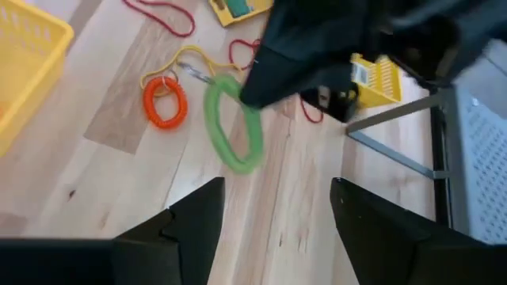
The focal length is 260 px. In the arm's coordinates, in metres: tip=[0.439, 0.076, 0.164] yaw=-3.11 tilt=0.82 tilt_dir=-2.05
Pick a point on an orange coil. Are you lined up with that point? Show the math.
Orange coil: at (169, 123)
Where the gripper would land if lowered vertically: (183, 212)
Offset right in the picture ≈ -0.024 m
Offset up in the picture ≈ 0.087 m
Picture right, in the arm's axes = (cos(yaw), sin(yaw)) = (cos(-3.11), sin(-3.11)) = (-1.000, -0.032)
Picture up, in the arm's axes = (-sin(yaw), cos(yaw)) = (0.032, -1.000)
Move = offset right · picture right + offset up · picture up = -0.024 · (-1.000, -0.032) + 0.087 · (0.032, -1.000) = (0.027, -0.086) m
Target = tip + move = (0.439, 0.076) + (0.027, -0.086) = (0.466, -0.010) m
Length of the move = √(0.027² + (-0.086)²) = 0.090 m
Lined up (within 0.02 m)? 0.090 ≥ 0.02, so no
